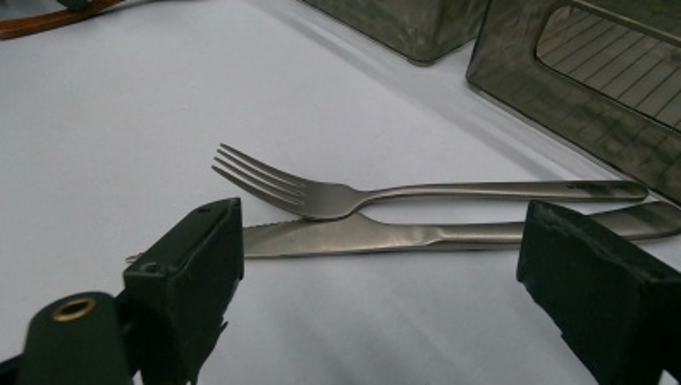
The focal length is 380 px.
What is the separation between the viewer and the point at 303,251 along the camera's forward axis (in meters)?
0.151

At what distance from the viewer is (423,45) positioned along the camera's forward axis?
0.744 ft

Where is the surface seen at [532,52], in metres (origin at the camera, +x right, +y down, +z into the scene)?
(0.093, -0.068, 0.178)

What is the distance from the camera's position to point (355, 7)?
25.1cm

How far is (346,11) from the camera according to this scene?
25.9 cm

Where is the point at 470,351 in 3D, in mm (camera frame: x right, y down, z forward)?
(44, 54, 126)

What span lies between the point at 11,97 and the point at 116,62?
0.199ft

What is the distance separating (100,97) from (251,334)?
0.179 meters

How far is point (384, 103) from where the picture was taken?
213 millimetres

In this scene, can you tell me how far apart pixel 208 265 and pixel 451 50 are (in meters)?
0.223

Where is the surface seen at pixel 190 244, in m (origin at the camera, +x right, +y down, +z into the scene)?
(-0.028, 0.010, 0.070)

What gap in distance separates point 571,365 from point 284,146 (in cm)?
15.0

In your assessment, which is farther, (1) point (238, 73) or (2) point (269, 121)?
(1) point (238, 73)

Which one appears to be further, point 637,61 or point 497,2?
point 637,61

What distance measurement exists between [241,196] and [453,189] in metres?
0.096

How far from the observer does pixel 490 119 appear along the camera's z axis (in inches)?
7.99

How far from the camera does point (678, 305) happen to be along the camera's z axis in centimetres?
6.2

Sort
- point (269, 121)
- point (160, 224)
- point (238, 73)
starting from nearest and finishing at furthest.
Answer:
point (160, 224), point (269, 121), point (238, 73)

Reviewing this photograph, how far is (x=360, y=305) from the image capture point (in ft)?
0.452

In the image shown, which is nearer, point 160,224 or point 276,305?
point 276,305

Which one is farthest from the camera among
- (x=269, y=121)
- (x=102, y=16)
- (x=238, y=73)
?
(x=102, y=16)

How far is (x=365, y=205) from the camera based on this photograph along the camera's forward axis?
0.167 m

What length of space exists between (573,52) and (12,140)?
337 mm
